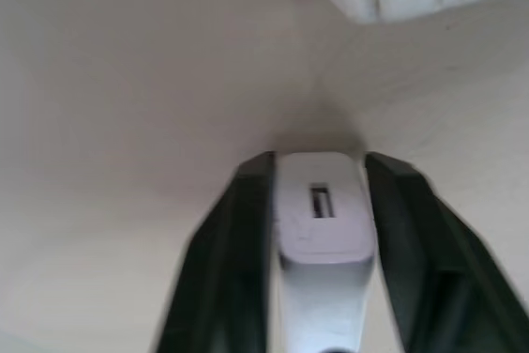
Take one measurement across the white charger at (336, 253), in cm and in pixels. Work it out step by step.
Actual size ≈ 2.1 cm
Edges: (281, 258), (374, 251)
Size in pixels = √((374 − 281)² + (258 − 251)²) = 93 px
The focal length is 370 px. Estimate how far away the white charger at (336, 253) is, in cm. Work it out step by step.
Depth = focal length × actual size / size in pixels = 370 × 2.1 / 93 = 8.4 cm
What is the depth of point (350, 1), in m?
0.066
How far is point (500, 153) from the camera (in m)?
0.114
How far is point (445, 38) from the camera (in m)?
0.092
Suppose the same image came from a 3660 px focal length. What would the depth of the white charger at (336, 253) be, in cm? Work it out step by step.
Depth = focal length × actual size / size in pixels = 3660 × 2.1 / 93 = 82.6 cm
